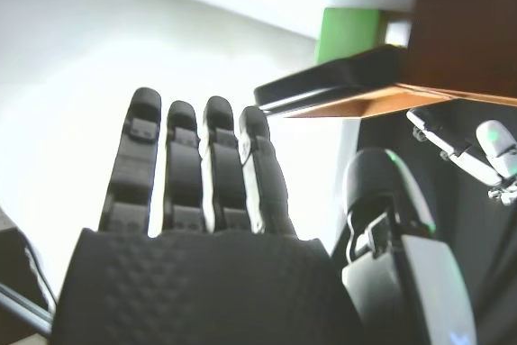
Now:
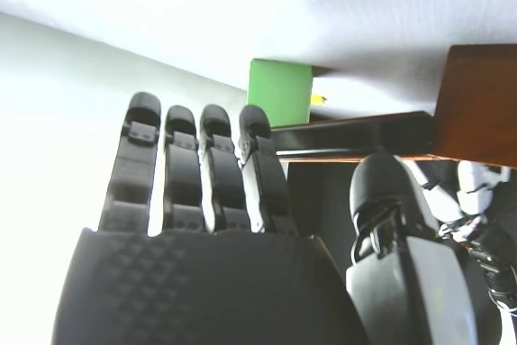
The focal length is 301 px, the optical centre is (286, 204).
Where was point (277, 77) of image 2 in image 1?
[347, 24]
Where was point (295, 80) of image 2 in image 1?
[363, 26]
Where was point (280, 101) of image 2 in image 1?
[349, 48]
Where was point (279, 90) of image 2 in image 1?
[348, 37]
